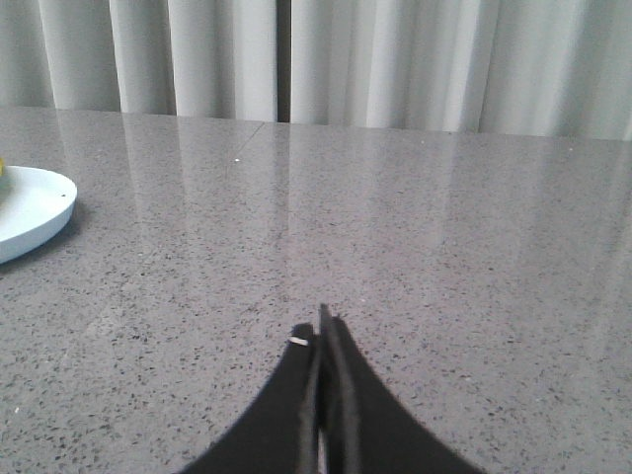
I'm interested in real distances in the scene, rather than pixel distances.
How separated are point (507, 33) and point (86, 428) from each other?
0.684 meters

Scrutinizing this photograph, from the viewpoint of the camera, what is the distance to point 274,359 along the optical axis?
0.245m

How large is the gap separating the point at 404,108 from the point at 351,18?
146 mm

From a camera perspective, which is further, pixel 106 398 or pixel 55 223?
pixel 55 223

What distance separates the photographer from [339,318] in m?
0.279

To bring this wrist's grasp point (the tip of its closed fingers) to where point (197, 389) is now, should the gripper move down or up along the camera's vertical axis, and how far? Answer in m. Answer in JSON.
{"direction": "down", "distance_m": 0.043}

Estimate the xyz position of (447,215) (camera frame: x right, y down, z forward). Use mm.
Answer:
(117, -9, 424)

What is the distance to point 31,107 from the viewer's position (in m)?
0.762

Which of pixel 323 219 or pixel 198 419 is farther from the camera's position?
pixel 323 219

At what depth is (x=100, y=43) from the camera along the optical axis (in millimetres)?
730

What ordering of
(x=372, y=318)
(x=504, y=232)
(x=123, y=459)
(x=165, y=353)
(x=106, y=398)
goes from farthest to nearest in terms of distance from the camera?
(x=504, y=232)
(x=372, y=318)
(x=165, y=353)
(x=106, y=398)
(x=123, y=459)

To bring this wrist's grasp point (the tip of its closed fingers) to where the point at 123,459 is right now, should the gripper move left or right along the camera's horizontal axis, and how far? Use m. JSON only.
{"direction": "left", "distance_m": 0.076}

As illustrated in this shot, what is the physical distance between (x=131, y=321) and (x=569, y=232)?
33.9 centimetres

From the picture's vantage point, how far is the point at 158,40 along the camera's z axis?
2.390 feet

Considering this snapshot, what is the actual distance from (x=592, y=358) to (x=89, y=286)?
0.943 ft

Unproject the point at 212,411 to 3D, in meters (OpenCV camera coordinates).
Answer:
(-0.044, 0.081, 0.213)

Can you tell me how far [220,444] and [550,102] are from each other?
0.741 metres

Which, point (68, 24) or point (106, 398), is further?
point (68, 24)

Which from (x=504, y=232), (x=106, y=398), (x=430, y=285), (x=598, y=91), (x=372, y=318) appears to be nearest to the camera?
(x=106, y=398)

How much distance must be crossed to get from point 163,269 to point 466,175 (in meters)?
0.350

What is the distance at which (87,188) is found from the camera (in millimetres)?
452

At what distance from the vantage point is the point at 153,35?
0.721 meters

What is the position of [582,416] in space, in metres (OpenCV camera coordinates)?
(0.120, 0.085, 0.218)

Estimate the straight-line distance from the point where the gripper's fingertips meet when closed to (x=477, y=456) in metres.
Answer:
0.118

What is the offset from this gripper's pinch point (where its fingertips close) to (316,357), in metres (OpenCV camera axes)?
(-0.002, -0.007, -0.023)

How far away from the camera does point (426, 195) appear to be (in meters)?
0.472

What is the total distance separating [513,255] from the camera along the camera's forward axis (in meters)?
0.359
